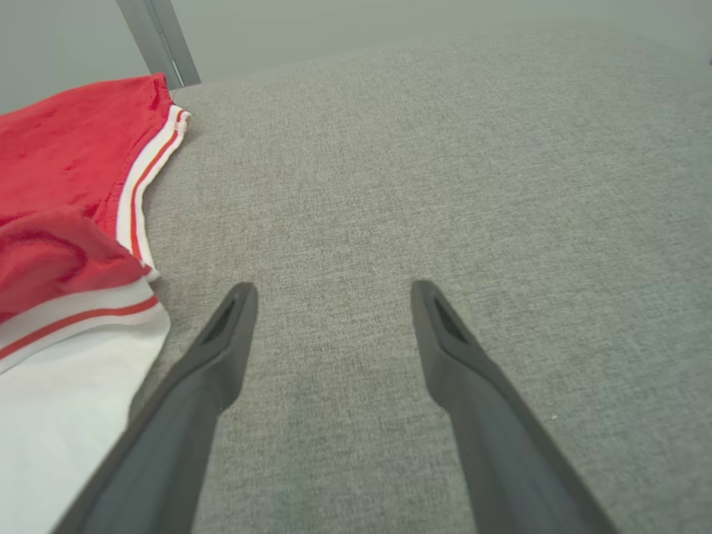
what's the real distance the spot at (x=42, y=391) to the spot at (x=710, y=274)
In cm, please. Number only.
25

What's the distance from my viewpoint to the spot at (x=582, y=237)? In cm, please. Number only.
17

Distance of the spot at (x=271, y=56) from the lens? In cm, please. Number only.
61

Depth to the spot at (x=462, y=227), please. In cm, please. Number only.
17

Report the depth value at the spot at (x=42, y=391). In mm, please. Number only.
133

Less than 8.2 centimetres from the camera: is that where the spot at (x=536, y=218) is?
no

